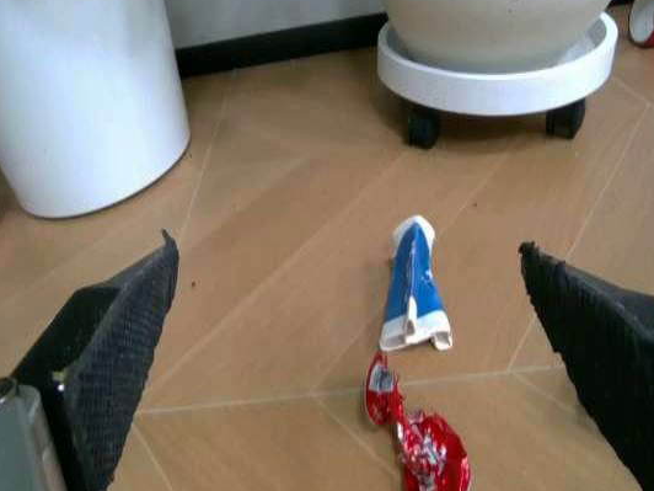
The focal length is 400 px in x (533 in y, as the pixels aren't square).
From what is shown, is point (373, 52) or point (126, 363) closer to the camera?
point (126, 363)

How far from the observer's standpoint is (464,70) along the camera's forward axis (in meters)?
0.629

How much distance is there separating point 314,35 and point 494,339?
820 mm

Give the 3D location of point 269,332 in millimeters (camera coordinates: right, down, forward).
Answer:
(-69, 79, 472)

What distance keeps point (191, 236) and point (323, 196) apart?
0.215 meters

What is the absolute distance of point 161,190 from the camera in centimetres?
70.5

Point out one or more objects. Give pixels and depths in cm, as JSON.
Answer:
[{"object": "red wrapper", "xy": [427, 451], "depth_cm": 34.0}, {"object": "blue-white packet", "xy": [412, 303], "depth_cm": 41.6}]

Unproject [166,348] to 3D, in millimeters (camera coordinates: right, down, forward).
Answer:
(-195, 94, 468)

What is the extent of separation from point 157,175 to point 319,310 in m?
0.412

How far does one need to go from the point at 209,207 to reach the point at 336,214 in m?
0.216

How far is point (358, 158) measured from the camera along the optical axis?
2.318ft

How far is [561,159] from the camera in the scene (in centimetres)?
64.3

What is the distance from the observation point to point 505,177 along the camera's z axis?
626mm

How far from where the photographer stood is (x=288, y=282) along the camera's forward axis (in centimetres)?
52.3

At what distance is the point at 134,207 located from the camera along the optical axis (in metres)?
0.678

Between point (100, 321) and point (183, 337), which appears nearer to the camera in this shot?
point (100, 321)

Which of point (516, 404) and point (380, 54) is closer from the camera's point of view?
point (516, 404)

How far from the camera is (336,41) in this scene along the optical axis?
1061 mm
